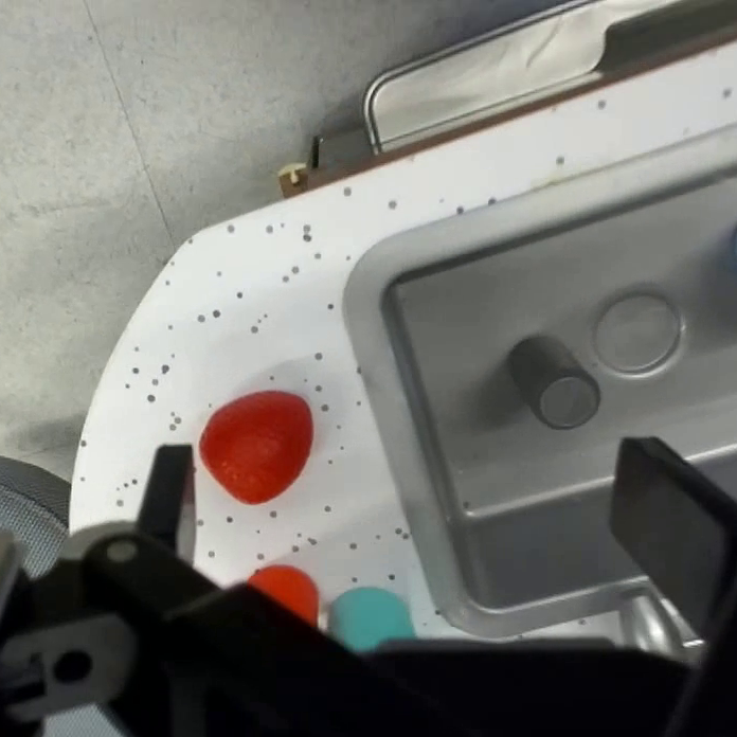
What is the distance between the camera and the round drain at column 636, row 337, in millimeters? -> Maybe 378mm.
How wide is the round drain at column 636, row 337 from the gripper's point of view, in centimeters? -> Roughly 4.0cm.
